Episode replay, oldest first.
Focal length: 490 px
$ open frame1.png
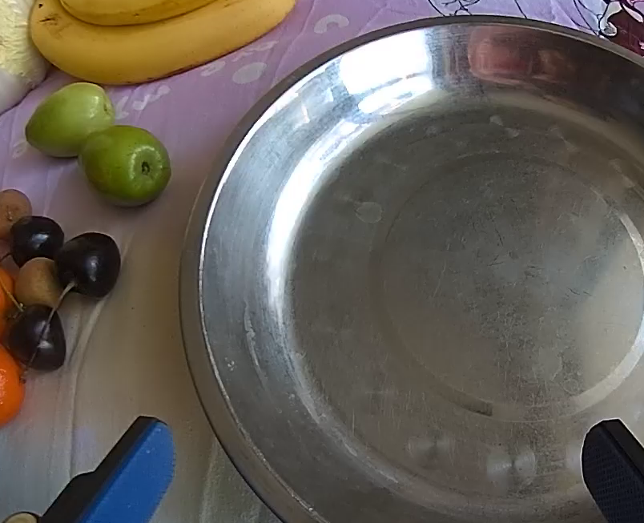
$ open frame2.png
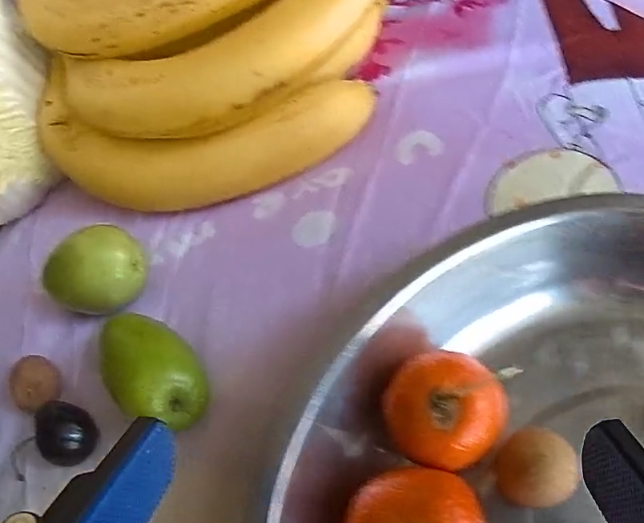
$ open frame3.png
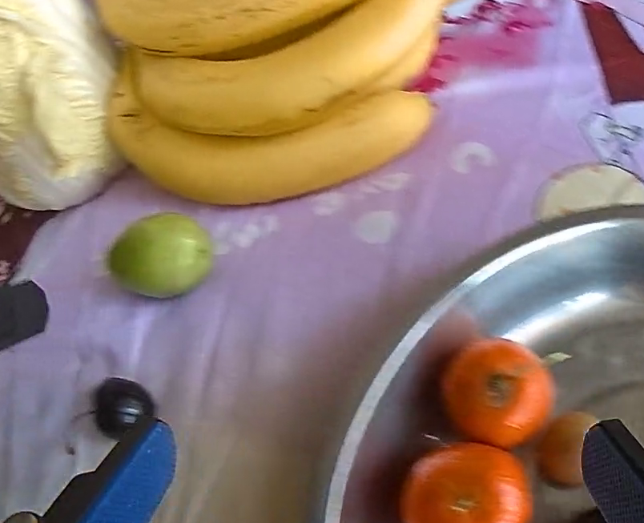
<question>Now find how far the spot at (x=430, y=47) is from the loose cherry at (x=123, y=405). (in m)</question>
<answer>about 0.243 m</answer>
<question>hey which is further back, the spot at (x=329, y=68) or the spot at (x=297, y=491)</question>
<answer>the spot at (x=329, y=68)</answer>
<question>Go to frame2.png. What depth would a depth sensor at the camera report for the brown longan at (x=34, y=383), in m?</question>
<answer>about 0.184 m</answer>
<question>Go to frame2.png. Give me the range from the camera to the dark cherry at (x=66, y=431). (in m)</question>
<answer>about 0.173 m</answer>
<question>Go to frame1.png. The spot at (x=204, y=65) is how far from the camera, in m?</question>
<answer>about 0.267 m</answer>
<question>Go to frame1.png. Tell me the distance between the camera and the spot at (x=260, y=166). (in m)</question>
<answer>about 0.188 m</answer>
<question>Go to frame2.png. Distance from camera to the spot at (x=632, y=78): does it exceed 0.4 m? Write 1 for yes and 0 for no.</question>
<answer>0</answer>
